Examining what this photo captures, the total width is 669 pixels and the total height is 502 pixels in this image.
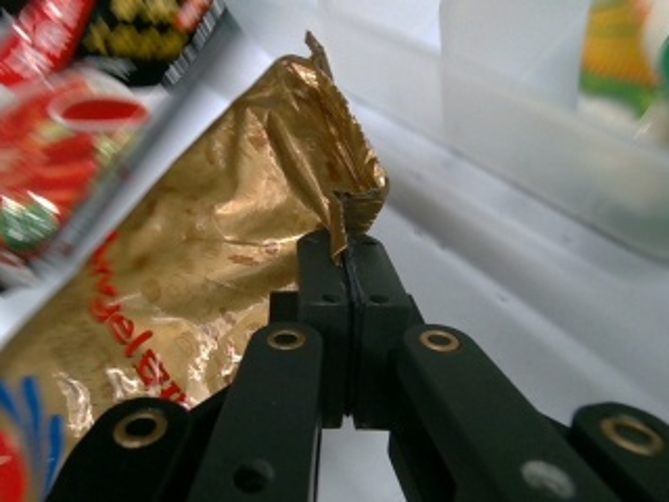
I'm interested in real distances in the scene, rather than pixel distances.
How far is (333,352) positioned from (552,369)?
79 mm

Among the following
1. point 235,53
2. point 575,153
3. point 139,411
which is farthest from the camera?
point 235,53

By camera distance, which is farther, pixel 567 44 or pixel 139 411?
pixel 567 44

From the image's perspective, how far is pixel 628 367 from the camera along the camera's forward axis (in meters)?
0.13

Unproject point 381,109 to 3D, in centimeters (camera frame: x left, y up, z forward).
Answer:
(-1.9, 5.7, 18.6)

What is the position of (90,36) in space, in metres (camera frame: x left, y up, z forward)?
(0.137, 0.120, 0.243)

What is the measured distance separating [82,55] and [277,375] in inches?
9.92

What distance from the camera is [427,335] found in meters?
0.08

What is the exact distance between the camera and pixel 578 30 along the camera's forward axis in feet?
0.56

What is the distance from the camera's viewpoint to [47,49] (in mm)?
250

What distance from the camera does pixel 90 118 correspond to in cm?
19.7

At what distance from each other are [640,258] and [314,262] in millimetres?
101

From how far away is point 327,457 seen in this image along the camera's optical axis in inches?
5.41

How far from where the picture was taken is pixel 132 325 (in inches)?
5.33

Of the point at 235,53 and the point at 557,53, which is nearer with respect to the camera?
the point at 557,53

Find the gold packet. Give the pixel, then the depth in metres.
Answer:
(199, 275), 0.134 metres

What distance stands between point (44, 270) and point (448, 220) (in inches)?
6.53

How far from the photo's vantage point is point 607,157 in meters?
0.11
